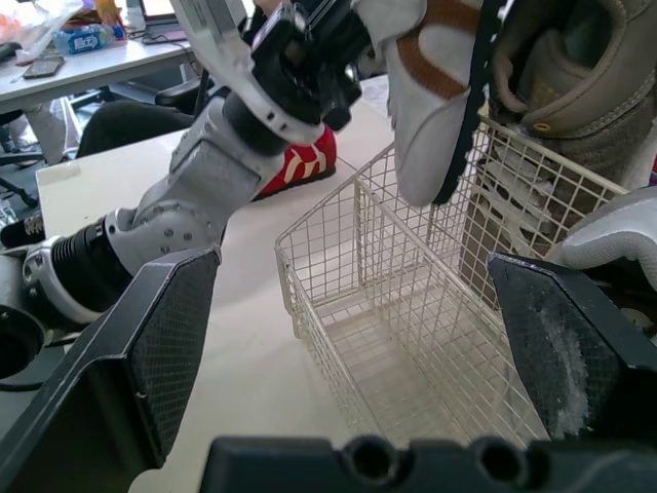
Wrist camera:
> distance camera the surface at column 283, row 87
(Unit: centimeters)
The camera is 19.8 cm from the surface at column 283, row 87.
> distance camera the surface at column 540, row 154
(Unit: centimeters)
About 20.5 cm.
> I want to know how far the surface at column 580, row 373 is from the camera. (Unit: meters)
That's 0.066 m.
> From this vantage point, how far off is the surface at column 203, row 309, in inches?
3.7 in or so.
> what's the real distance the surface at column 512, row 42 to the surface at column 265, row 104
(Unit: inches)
Looks like 4.9 in.
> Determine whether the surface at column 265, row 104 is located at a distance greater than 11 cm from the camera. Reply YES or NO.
YES
